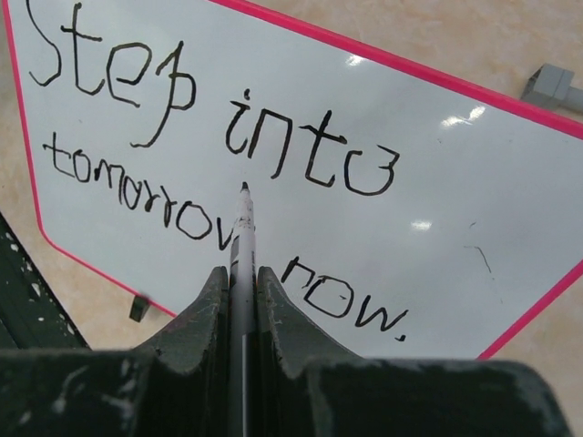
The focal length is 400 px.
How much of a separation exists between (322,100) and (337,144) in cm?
2.8

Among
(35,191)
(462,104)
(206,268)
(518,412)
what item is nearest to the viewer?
(518,412)

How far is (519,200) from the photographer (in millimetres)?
220

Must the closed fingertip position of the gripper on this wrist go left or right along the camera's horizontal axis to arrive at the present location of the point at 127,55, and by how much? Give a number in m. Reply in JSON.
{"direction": "left", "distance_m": 0.096}

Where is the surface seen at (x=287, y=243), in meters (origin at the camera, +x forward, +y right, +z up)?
(0.294, -0.004, -0.019)

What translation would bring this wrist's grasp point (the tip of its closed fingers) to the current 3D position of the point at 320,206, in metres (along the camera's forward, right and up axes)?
(0.119, 0.035, 0.030)

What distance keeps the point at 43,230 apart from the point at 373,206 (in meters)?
0.359

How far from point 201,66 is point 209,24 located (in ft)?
0.086

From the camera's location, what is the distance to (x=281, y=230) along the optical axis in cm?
29.0

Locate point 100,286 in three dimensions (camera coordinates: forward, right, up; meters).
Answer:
(0.437, -0.222, -0.079)

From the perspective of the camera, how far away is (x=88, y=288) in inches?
17.23

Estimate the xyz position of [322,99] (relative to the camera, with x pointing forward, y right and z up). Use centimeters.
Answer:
(23.0, 1.8, 6.9)

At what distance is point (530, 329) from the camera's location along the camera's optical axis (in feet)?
1.323

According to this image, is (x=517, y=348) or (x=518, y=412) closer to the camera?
(x=518, y=412)

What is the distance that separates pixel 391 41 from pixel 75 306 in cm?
47.8

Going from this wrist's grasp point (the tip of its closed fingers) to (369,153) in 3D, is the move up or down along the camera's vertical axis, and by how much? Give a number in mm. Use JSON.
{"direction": "up", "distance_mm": 60}

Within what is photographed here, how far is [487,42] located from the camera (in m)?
0.456

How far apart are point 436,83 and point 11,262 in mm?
494

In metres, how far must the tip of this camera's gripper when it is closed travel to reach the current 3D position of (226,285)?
0.033

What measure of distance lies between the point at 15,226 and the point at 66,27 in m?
0.299

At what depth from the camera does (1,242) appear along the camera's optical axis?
0.451 m

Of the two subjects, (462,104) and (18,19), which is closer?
(462,104)

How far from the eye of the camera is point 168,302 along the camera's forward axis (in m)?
0.388

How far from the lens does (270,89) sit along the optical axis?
0.782 ft

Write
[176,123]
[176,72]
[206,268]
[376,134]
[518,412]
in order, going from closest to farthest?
1. [518,412]
2. [376,134]
3. [176,72]
4. [176,123]
5. [206,268]

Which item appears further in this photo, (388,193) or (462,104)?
(388,193)

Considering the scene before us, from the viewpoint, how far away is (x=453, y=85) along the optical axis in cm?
20.4
